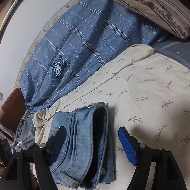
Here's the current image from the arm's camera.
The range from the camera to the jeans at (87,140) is 0.15 m.
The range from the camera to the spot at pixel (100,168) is 0.11 m.
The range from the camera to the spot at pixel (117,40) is 0.34 m.
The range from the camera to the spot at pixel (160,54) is 0.20 m.
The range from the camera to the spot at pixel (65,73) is 0.48 m.
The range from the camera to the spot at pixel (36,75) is 0.56 m.
